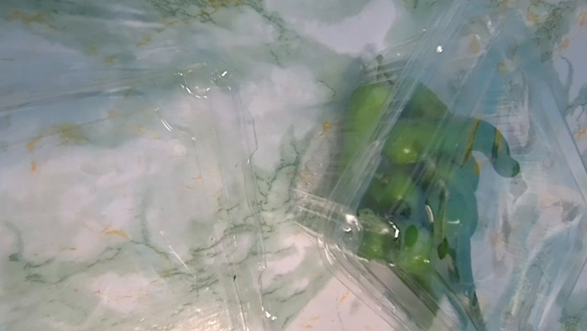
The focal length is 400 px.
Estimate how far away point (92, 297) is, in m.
0.16
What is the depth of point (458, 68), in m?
0.26
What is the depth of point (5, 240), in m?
0.15
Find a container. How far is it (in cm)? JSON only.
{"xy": [487, 165], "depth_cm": 29.0}
